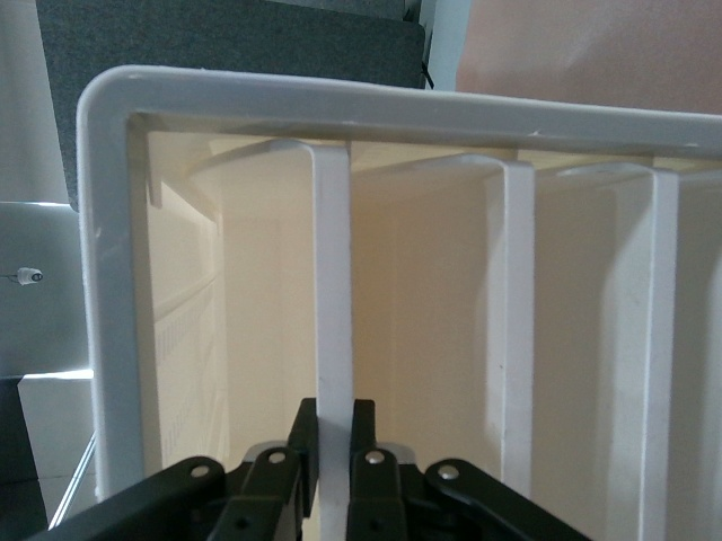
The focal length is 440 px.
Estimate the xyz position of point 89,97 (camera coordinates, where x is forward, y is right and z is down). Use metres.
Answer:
(0.114, -0.072, -0.047)

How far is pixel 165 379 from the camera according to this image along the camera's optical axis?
0.154 meters

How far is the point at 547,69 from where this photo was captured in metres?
0.383

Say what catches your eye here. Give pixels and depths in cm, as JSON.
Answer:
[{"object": "drawer", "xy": [334, 282], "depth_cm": 13.4}]

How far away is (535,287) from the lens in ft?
0.571

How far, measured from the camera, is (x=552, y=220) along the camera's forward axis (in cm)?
20.5

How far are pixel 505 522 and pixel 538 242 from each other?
140mm

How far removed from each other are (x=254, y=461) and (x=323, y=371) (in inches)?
1.26

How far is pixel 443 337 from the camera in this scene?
184mm

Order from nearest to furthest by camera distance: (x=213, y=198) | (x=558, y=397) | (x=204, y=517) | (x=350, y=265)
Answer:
(x=204, y=517) < (x=350, y=265) < (x=558, y=397) < (x=213, y=198)

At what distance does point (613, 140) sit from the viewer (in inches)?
6.19

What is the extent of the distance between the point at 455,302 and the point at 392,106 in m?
0.082

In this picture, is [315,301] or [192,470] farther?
[315,301]

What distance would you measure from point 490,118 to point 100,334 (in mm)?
135

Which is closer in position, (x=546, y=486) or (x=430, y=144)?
(x=430, y=144)

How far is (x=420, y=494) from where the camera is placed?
0.361ft

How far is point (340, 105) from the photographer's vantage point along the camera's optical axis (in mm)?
130

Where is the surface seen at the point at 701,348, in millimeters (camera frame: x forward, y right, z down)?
(222, 173, 38)
